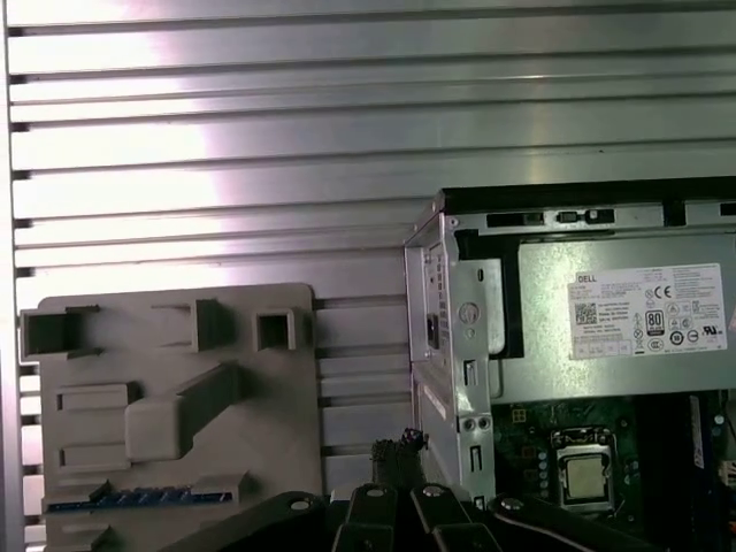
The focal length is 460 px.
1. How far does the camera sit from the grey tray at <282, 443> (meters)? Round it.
0.36
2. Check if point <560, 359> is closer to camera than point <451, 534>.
No
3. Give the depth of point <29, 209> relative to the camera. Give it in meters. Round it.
0.37
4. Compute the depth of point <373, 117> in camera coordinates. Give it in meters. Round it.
0.38
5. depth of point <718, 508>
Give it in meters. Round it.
0.33
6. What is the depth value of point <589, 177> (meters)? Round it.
0.38
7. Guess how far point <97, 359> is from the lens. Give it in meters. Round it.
0.36
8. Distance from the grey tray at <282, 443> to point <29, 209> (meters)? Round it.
0.28
